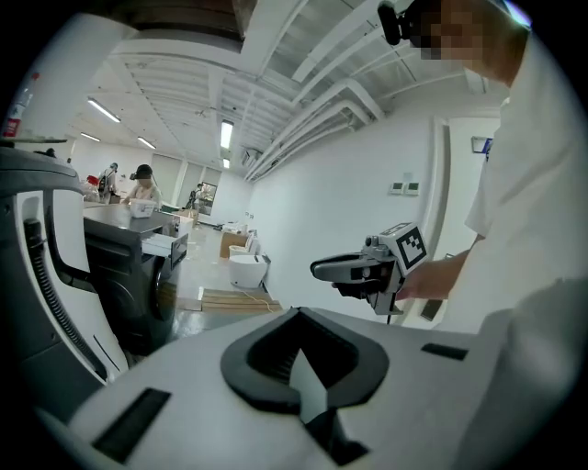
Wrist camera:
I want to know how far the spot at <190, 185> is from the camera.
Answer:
13.6 ft
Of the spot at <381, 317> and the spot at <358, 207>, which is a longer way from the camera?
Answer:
the spot at <358, 207>
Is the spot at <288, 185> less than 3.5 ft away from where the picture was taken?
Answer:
no
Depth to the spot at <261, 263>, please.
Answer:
7.5 ft
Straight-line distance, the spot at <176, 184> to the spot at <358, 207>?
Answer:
19.6 ft
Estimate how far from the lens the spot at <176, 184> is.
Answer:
13.1 ft
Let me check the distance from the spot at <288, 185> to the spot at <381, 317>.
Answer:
7.8 ft
